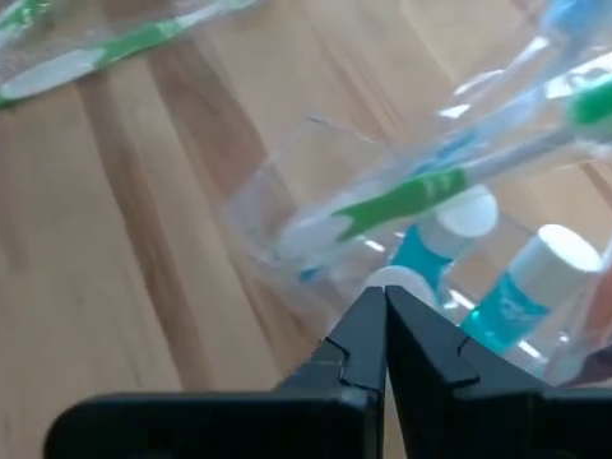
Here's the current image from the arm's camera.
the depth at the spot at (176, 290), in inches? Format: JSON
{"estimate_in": 8.6}

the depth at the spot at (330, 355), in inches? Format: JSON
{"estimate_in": 2.7}

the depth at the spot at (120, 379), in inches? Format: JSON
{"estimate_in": 8.0}

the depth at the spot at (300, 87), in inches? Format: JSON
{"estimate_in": 10.5}

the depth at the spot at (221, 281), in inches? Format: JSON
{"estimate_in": 8.7}

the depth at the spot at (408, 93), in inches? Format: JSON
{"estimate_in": 10.4}

